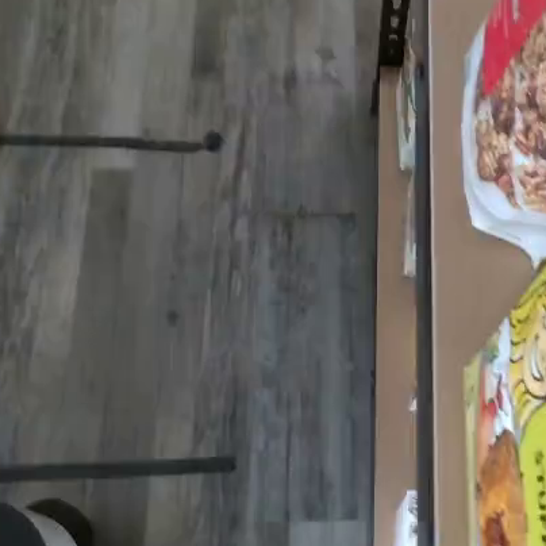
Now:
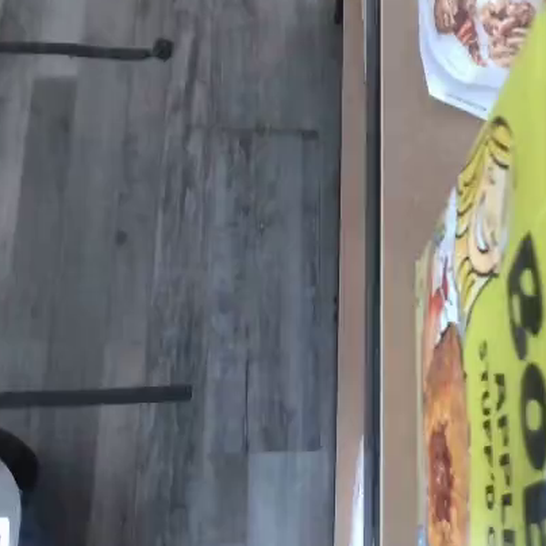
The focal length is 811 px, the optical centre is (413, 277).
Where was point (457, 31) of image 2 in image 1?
[497, 181]
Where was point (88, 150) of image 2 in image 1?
[143, 235]
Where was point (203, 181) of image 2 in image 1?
[248, 263]
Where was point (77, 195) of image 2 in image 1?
[132, 277]
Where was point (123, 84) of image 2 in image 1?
[176, 174]
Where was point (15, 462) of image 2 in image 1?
[78, 533]
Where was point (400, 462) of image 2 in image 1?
[455, 539]
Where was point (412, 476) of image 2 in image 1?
out of view
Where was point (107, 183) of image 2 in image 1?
[160, 265]
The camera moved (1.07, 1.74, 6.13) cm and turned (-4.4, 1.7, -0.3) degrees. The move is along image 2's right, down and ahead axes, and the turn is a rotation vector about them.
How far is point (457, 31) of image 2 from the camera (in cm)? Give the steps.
In image 1: (497, 181)
Lens distortion: small
Without the rotation = (497, 181) rotated by (4.4, -1.7, 0.3) degrees = (474, 118)
Disparity in y = 118 - 31 = 87 px
Pixels from centre = 118 - 277 = -159 px
Depth = (focal length * move down - pixels from centre * move ahead) / disparity = (811 * 1.74 - (-159) * 6.13) / 87 = (1411.14 - (-974.67)) / 87 = 2385.81 / 87 = 27.4 cm
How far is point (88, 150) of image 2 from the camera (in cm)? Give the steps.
In image 1: (143, 235)
Lens distortion: small
Without the rotation = (143, 235) rotated by (4.4, -1.7, 0.3) degrees = (114, 170)
Disparity in x = 114 - 88 = 26 px
Pixels from centre = 114 - 413 = -299 px
Depth = (focal length * move right - pixels from centre * move ahead) / disparity = (811 * 1.07 - (-299) * 6.13) / 26 = (867.77 - (-1832.87)) / 26 = 2700.64 / 26 = 103.9 cm
